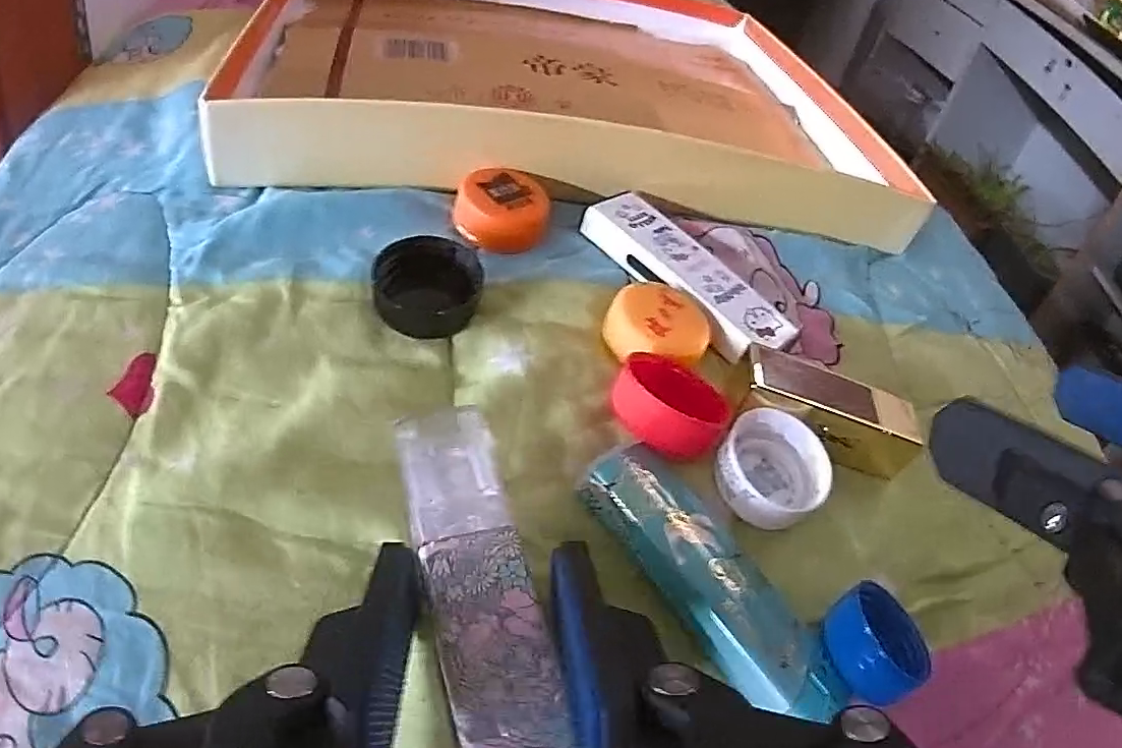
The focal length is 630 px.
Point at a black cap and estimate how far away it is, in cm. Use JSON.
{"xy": [426, 288], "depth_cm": 16.9}
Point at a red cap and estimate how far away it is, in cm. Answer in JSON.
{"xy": [668, 405], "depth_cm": 15.2}
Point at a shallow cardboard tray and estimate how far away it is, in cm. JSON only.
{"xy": [500, 151], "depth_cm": 19.5}
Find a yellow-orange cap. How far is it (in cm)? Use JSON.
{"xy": [658, 326], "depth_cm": 16.7}
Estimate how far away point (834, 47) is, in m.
1.909
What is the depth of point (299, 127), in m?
0.180
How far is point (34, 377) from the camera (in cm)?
13.8
